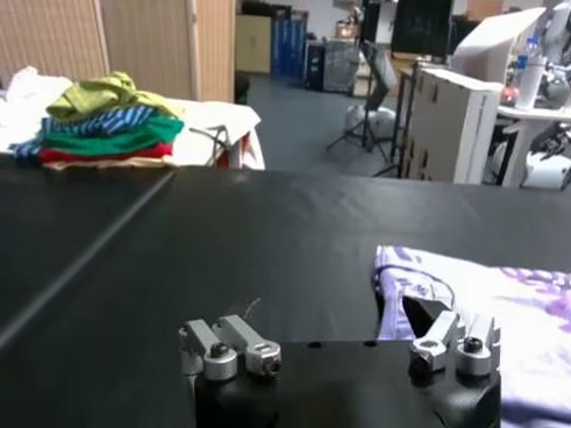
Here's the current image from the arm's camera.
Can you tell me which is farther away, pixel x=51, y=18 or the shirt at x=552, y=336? pixel x=51, y=18
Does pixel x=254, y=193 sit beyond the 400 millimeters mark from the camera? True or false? true
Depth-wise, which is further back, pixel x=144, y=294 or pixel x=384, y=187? pixel x=384, y=187
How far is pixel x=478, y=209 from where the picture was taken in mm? 603 millimeters
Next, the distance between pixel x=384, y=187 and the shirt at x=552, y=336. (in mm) 398 millimeters
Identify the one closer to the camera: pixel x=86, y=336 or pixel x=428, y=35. pixel x=86, y=336
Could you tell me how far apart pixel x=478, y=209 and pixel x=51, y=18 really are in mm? 2225 millimeters
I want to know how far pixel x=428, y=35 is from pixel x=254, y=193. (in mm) 1887 millimeters
